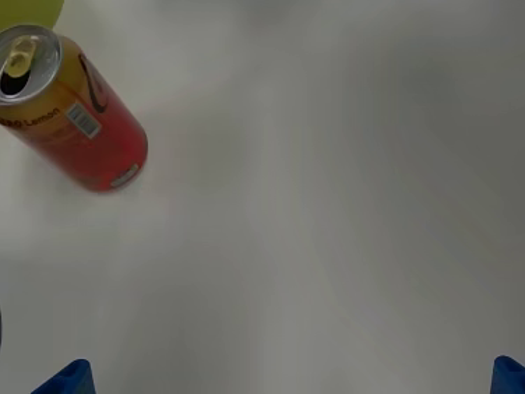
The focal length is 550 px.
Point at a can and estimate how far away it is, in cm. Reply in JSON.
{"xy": [57, 127], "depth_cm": 32.2}
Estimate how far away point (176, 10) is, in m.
0.456
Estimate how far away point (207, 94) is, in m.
0.423
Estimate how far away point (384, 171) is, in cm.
38.3
